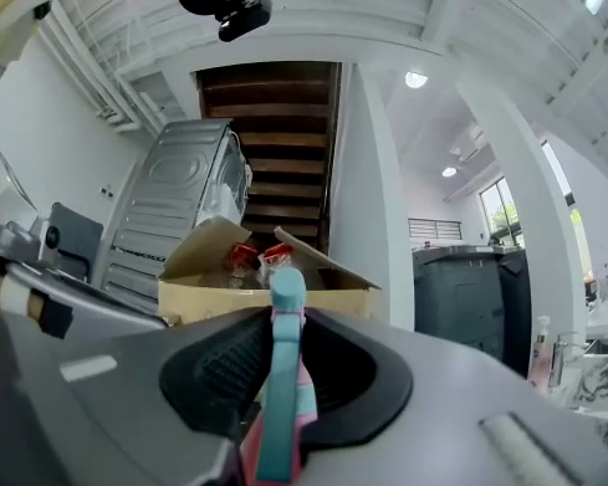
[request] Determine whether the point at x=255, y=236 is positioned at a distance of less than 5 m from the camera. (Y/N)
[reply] Y.
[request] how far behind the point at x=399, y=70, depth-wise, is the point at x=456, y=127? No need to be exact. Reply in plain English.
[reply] In this image, the point at x=456, y=127 is behind the point at x=399, y=70 by roughly 2.5 m.
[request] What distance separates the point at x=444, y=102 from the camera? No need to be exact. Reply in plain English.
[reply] In camera coordinates, the point at x=444, y=102 has a depth of 2.9 m.
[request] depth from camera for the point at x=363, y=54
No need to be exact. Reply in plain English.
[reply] Looking through the camera, the point at x=363, y=54 is about 0.9 m away.
